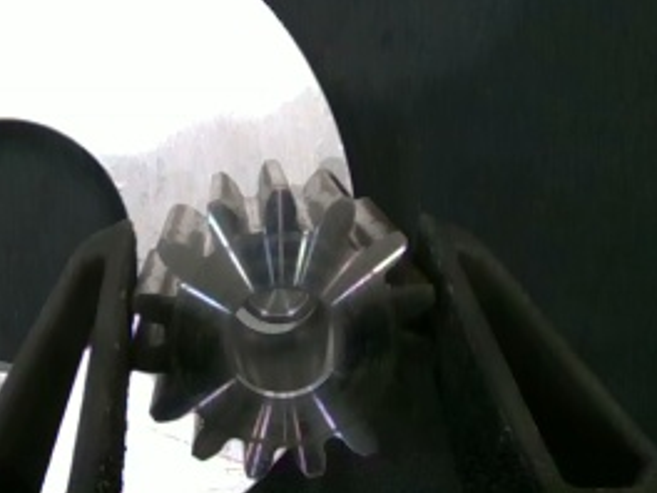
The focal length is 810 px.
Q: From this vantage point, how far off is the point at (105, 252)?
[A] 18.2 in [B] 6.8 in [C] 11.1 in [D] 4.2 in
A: D
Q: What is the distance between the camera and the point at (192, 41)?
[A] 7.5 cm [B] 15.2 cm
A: B
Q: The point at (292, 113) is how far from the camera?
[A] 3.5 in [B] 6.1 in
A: B
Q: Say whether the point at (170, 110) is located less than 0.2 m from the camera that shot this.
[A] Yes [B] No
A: A
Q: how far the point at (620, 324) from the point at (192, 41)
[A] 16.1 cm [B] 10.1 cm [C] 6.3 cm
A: B
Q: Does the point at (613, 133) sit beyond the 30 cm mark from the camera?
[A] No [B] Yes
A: A
